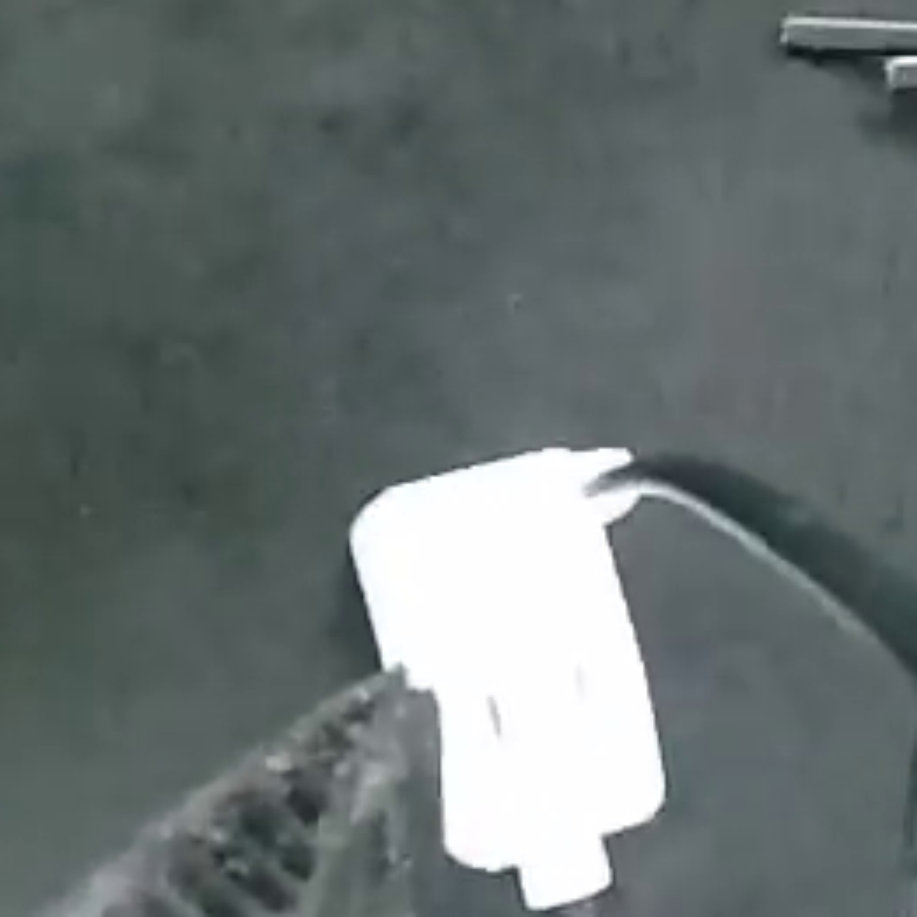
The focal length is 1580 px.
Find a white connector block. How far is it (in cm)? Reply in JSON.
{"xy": [484, 565], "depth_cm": 20.4}
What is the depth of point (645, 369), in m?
0.235
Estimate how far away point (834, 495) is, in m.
0.240
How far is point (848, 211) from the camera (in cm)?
25.0
